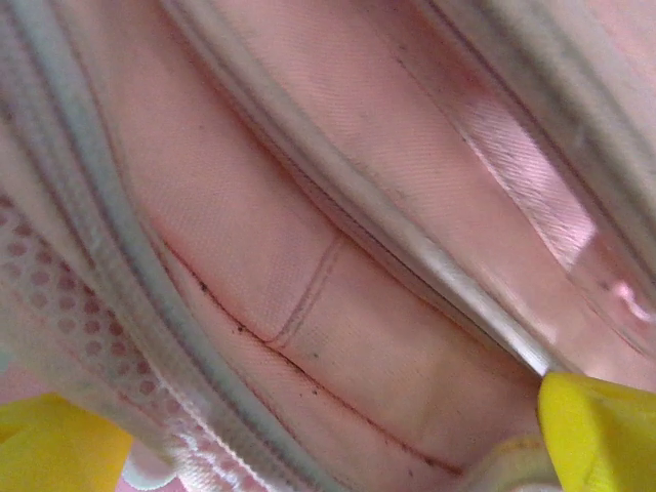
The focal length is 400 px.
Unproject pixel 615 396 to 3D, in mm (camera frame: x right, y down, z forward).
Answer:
(55, 29, 76)

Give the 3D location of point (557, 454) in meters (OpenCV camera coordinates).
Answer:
(0.050, 0.046, 0.087)

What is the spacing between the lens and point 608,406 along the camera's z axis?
7.3cm

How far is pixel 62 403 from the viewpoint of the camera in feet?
0.249

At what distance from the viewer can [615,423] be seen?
2.74 inches

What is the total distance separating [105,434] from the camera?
0.083 m

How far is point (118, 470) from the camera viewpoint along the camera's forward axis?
0.089m

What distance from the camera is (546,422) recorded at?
91mm

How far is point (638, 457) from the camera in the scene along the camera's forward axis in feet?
0.213

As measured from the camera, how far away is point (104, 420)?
0.083 meters

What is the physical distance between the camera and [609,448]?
0.233 ft

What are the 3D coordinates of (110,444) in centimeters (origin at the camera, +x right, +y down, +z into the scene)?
(-4.7, 4.3, 8.5)
